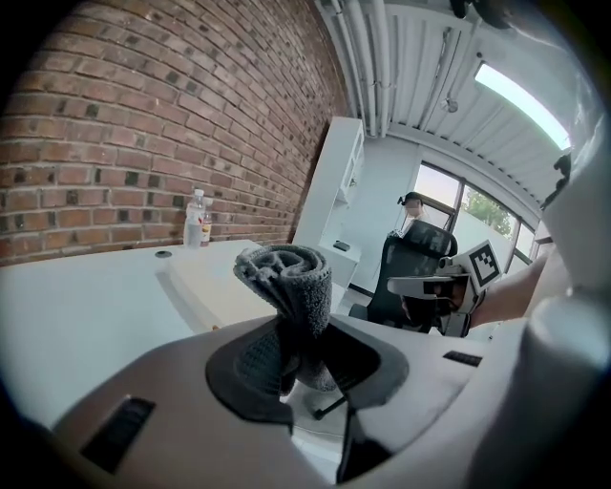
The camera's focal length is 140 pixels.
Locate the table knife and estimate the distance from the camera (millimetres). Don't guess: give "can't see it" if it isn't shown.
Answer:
can't see it
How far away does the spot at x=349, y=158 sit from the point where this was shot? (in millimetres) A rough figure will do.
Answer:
1051 mm
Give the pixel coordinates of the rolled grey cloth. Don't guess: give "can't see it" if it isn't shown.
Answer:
x=288, y=282
